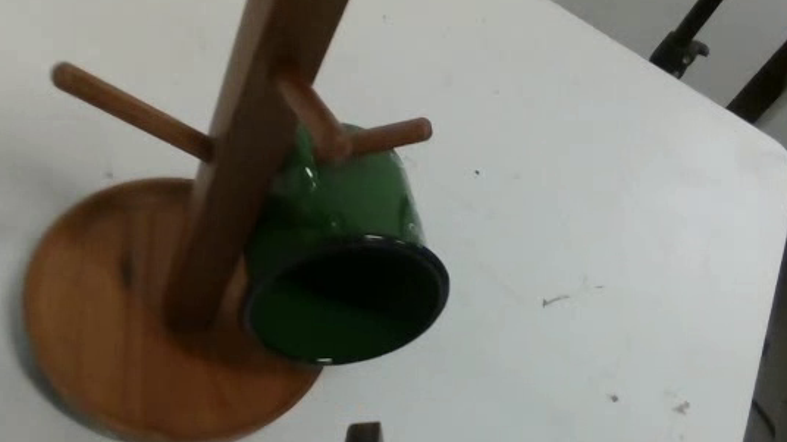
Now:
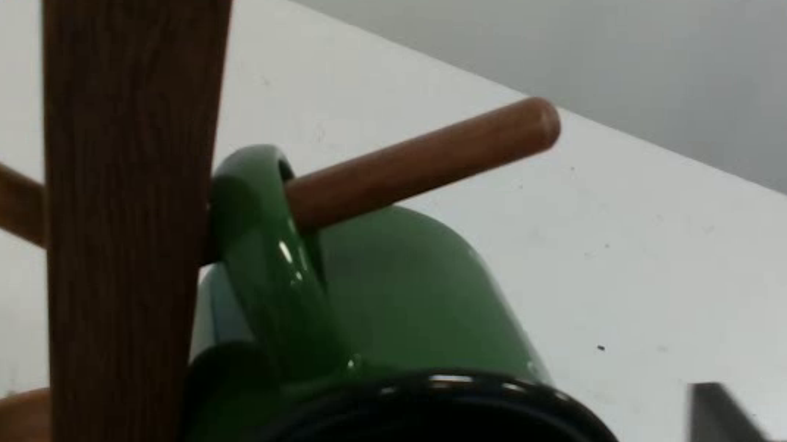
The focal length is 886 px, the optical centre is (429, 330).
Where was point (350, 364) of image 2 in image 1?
[332, 224]
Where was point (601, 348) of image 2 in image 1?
[477, 173]
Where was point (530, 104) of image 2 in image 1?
[420, 124]
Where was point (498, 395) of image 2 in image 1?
[393, 245]
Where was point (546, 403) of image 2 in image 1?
[414, 248]
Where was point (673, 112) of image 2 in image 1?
out of view
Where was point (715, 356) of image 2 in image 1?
[552, 183]
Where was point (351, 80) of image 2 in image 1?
out of view
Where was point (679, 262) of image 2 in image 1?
[545, 108]
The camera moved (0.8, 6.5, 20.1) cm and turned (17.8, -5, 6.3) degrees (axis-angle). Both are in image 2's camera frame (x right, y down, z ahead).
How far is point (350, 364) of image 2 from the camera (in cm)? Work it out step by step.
In image 1: (332, 224)
Lens distortion: small
Corrected for the turn = (332, 224) rotated by (-17.8, 5, -6.3) degrees = (414, 508)
Disparity in y = 508 − 364 = 144 px
Pixels from centre = 508 − 330 = 178 px
Depth = (focal length × move down − pixels from centre × move ahead) ÷ disparity = (886 × 6.5 − 178 × 20.1) ÷ 144 = (5759 − 3577.8) ÷ 144 = 2181.2 ÷ 144 = 15.1 cm
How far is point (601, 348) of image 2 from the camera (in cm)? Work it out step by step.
In image 1: (477, 173)
Lens distortion: small
Corrected for the turn = (477, 173) rotated by (-17.8, 5, -6.3) degrees = (553, 441)
Disparity in y = 441 − 348 = 93 px
Pixels from centre = 441 − 330 = 111 px
Depth = (focal length × move down − pixels from centre × move ahead) ÷ disparity = (886 × 6.5 − 111 × 20.1) ÷ 93 = (5759 − 2231.1) ÷ 93 = 3527.9 ÷ 93 = 37.9 cm
